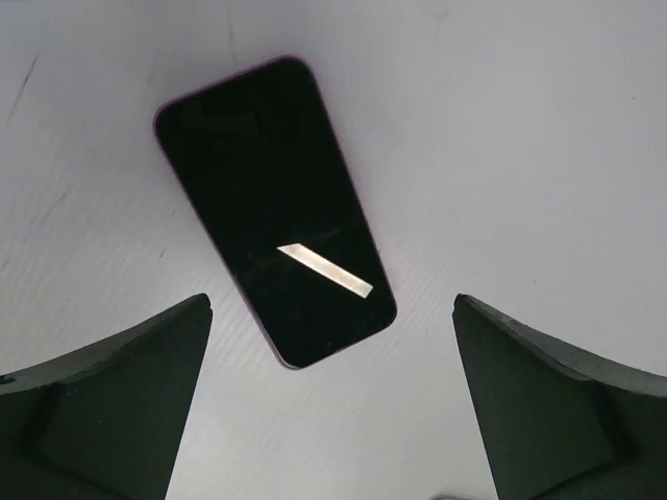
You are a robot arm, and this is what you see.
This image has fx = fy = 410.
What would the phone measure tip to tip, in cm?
approx. 14.4 cm

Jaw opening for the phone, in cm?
approx. 6.8 cm

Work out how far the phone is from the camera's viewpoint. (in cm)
approx. 18.5 cm

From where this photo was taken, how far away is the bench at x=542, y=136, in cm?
approx. 21.7 cm

